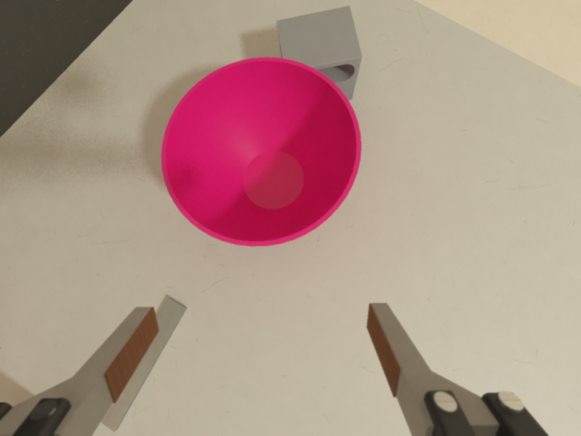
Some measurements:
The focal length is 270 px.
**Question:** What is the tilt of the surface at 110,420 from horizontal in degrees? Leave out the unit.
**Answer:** 0

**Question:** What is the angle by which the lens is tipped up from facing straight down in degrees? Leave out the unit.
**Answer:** 12

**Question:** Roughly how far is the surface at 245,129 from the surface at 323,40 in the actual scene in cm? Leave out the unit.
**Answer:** 13.0

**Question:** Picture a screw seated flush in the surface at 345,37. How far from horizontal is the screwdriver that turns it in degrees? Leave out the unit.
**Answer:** 90

